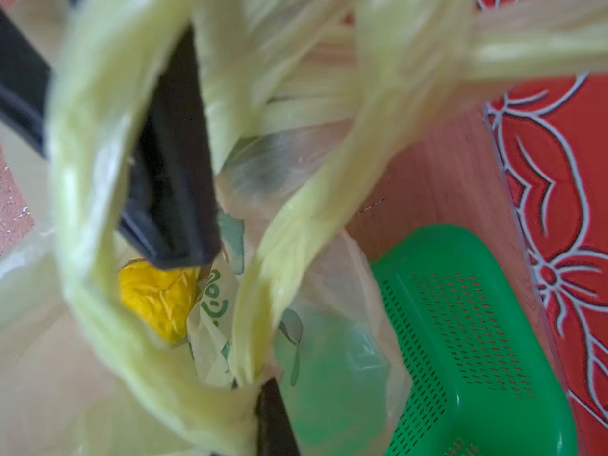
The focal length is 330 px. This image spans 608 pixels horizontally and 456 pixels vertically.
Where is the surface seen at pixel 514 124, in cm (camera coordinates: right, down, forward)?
(28.1, -13.4, 48.8)

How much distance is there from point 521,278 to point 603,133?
184mm

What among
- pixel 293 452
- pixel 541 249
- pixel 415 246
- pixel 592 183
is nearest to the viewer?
pixel 293 452

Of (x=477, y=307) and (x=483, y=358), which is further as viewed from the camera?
(x=483, y=358)

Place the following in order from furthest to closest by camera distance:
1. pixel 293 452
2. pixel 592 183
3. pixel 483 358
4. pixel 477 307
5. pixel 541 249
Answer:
pixel 541 249 > pixel 592 183 > pixel 483 358 > pixel 477 307 > pixel 293 452

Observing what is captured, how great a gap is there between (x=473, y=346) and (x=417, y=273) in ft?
0.290

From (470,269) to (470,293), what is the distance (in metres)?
0.029

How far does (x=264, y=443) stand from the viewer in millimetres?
71

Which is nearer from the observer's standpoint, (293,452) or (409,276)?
(293,452)

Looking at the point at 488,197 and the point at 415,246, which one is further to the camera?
the point at 488,197

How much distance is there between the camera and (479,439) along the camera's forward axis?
0.405 meters

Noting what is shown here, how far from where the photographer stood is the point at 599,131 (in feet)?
1.393

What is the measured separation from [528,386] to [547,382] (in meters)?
0.016

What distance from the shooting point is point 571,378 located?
21.60 inches

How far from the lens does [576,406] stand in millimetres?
556

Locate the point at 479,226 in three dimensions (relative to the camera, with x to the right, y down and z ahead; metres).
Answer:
(0.220, -0.004, 0.465)

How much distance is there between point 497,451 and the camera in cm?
38.7

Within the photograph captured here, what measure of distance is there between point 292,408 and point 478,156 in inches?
16.16

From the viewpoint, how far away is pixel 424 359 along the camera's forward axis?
0.414 metres

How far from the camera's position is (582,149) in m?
0.440

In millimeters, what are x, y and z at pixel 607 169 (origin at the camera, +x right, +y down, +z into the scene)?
(342, -65, 432)

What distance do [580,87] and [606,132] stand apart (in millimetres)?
55

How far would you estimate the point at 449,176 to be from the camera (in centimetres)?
44.8
